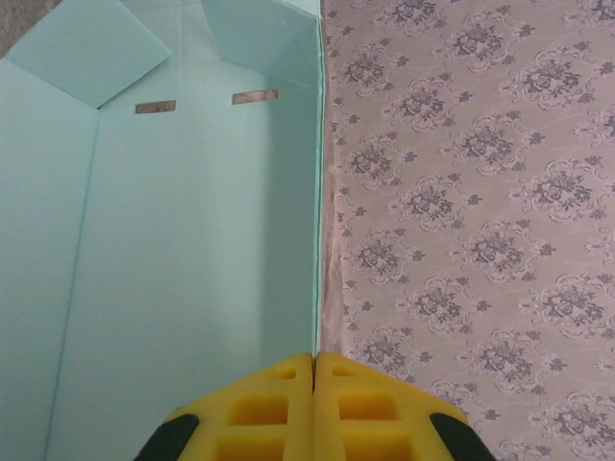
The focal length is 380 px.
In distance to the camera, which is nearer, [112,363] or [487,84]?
[112,363]

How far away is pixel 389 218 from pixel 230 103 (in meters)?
0.321

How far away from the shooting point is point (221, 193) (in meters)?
0.153

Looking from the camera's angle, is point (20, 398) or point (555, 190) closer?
point (20, 398)

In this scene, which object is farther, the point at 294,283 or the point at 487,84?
the point at 487,84

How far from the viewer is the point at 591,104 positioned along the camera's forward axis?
14.35 inches

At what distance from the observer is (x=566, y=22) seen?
0.375 m

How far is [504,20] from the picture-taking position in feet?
1.307

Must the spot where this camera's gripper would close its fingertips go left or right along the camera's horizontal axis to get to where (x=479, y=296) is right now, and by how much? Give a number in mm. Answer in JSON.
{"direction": "right", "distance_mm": 184}

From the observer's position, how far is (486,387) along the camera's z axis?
1.303 feet

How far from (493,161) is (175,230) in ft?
1.187

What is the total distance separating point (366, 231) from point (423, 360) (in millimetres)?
162

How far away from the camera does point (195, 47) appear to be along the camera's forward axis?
0.158 meters

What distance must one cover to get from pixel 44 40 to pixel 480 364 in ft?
1.448

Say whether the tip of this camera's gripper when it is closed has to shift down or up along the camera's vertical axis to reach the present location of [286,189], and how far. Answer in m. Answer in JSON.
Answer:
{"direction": "up", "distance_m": 0.051}

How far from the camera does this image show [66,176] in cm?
14.7

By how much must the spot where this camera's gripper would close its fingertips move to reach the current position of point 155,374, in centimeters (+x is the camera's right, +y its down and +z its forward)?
(-6.0, 2.0, 5.0)

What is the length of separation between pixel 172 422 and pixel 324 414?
2.6 cm

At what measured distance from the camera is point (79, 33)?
0.134 meters

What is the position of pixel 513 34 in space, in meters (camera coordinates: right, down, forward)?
(0.218, -0.209, 0.395)

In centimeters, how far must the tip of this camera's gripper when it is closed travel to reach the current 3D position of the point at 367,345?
38.0

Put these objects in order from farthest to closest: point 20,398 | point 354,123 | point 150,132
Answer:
point 354,123
point 150,132
point 20,398

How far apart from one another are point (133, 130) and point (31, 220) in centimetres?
5.3

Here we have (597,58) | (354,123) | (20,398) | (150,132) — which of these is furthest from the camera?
(354,123)

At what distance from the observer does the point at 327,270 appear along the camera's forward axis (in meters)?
0.387

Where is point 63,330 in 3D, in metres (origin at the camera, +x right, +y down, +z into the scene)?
(-0.094, 0.038, 0.143)

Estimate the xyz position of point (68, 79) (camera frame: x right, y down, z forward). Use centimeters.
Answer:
(-9.4, -5.9, 14.5)
